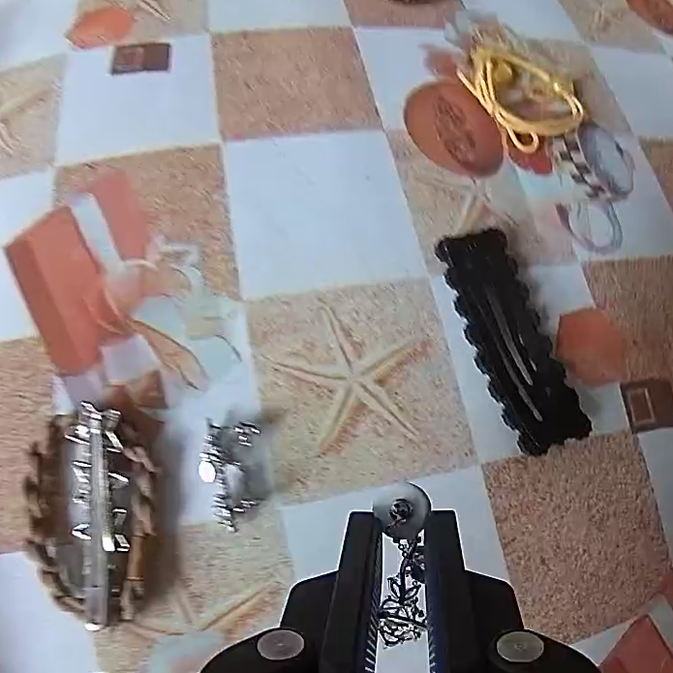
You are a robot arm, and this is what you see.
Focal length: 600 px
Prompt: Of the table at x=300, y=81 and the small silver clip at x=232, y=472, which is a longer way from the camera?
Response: The table.

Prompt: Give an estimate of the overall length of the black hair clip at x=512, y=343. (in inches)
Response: 3.1 in.

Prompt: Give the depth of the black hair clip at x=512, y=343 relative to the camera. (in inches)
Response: 7.8 in.

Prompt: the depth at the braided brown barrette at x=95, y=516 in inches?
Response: 6.0 in.

